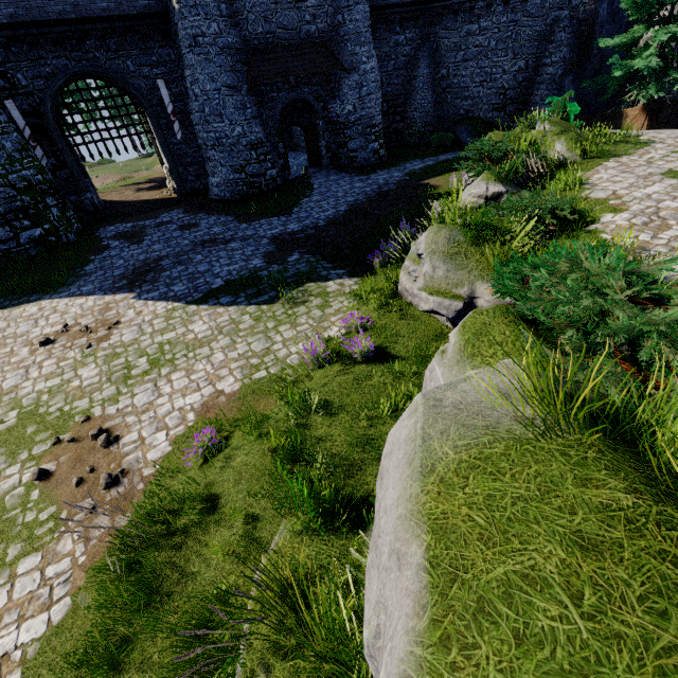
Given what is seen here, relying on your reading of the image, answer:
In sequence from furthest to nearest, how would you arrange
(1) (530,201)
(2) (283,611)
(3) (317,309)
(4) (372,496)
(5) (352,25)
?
1. (5) (352,25)
2. (3) (317,309)
3. (1) (530,201)
4. (4) (372,496)
5. (2) (283,611)

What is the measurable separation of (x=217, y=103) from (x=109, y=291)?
1189 cm

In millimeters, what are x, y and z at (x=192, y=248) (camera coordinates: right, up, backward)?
(-6168, 3807, -14250)

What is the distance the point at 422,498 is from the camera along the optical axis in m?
2.21

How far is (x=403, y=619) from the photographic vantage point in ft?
5.89

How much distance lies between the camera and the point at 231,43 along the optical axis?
16703mm

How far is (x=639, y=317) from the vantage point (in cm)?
314

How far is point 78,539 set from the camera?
5.27 metres

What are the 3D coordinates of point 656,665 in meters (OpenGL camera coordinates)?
(1.17, -1.20, -1.25)

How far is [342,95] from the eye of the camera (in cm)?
2061

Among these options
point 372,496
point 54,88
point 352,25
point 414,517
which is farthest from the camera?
point 352,25

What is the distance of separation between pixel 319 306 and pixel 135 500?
599 centimetres

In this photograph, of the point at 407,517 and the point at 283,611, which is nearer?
the point at 407,517

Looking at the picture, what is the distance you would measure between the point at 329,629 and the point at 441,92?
30694 millimetres

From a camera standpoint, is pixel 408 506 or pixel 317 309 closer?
pixel 408 506

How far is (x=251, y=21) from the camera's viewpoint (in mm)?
17094

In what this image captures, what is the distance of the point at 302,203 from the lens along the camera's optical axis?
58.1ft

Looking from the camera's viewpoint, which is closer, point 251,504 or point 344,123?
point 251,504

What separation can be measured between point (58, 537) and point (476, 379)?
668 centimetres

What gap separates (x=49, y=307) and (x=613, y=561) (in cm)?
1475

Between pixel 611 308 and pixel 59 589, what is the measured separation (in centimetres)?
776

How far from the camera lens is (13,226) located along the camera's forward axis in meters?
15.6

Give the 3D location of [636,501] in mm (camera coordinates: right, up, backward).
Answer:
(1525, -835, -1740)
